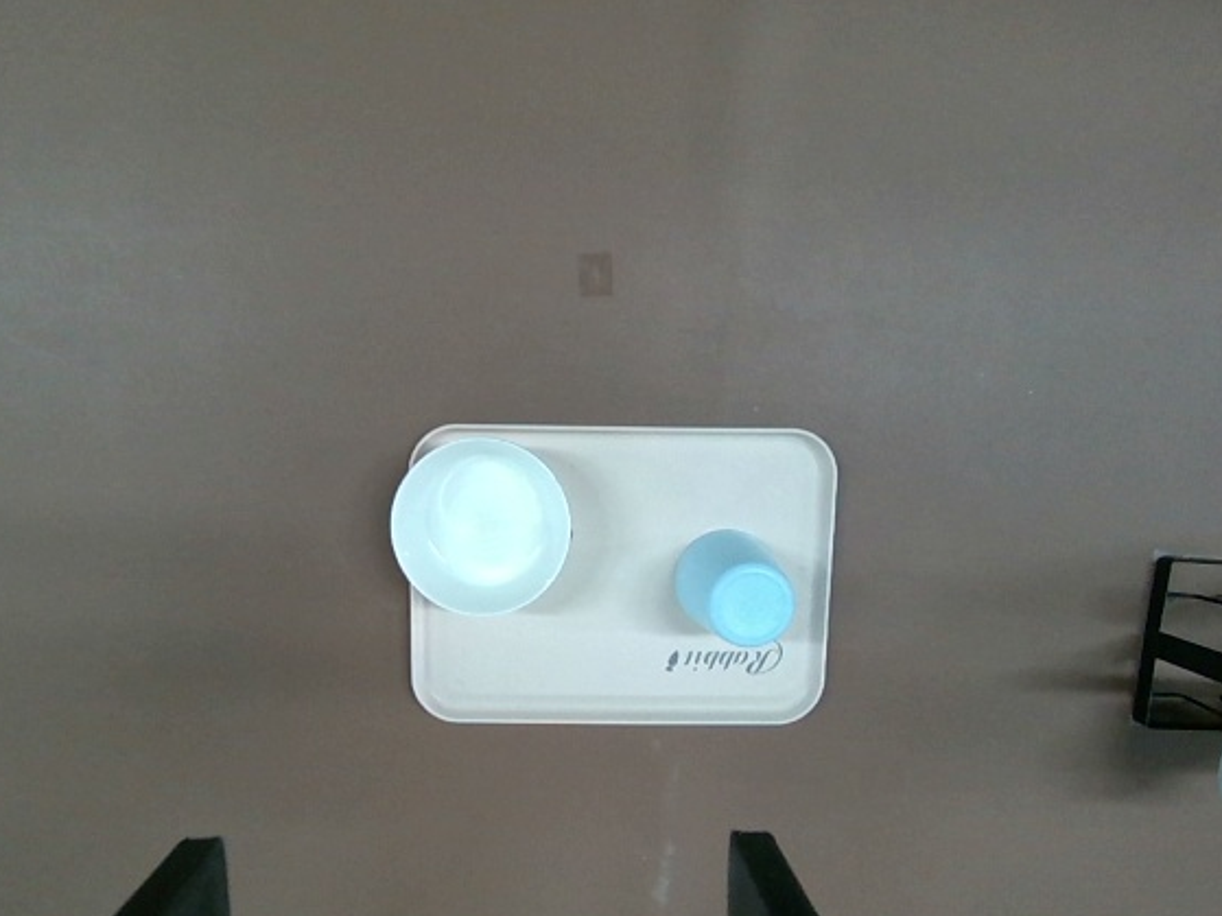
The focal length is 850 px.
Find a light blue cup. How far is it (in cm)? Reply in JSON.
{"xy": [733, 589], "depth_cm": 53.9}
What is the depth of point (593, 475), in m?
0.611
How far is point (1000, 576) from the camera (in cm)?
62.5
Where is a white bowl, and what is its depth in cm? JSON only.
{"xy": [479, 527], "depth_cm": 60.0}
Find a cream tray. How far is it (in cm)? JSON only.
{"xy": [792, 674], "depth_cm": 63.3}
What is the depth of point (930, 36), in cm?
57.0
